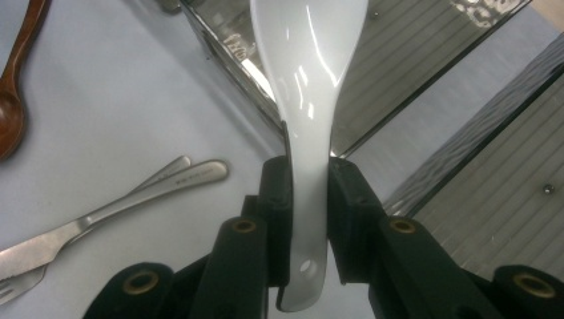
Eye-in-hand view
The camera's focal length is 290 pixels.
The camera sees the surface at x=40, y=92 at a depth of 23.9 cm.
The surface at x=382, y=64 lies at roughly 23.4 cm from the camera.
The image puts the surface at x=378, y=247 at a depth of 6.9 cm.
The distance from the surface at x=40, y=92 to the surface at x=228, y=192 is 18.0 cm.
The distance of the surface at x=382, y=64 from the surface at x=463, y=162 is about 11.8 cm.
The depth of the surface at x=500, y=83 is 23.1 cm.
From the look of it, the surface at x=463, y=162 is 14.7 cm from the camera.
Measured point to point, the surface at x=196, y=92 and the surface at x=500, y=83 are 24.7 cm apart.
